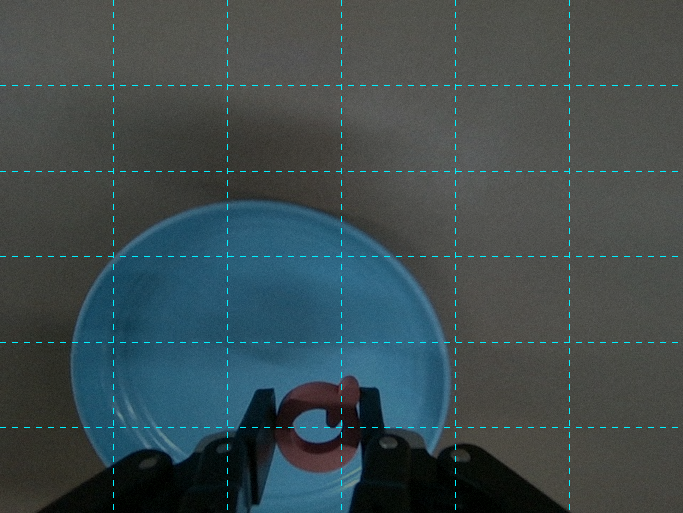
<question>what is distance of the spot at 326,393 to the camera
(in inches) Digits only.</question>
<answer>6.0</answer>
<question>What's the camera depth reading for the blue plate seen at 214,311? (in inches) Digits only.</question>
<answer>8.9</answer>
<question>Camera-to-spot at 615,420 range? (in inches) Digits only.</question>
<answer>9.7</answer>
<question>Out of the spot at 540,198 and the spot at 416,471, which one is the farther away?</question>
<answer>spot at 540,198</answer>
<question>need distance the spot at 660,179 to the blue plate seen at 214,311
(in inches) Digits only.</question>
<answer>9.8</answer>
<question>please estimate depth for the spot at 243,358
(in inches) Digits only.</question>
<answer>9.1</answer>
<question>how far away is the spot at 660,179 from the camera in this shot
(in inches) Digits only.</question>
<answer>8.5</answer>
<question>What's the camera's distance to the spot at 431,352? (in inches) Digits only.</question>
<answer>8.5</answer>
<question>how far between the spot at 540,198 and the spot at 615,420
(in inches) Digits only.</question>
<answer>5.7</answer>
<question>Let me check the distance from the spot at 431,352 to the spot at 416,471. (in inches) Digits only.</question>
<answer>4.3</answer>
